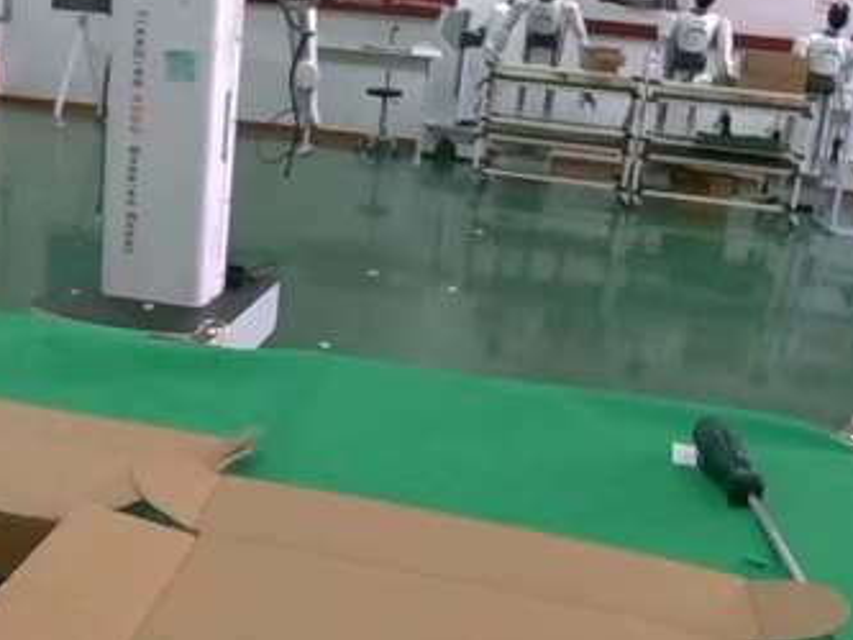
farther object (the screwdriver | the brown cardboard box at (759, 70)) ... the brown cardboard box
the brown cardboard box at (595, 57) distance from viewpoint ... 247 inches
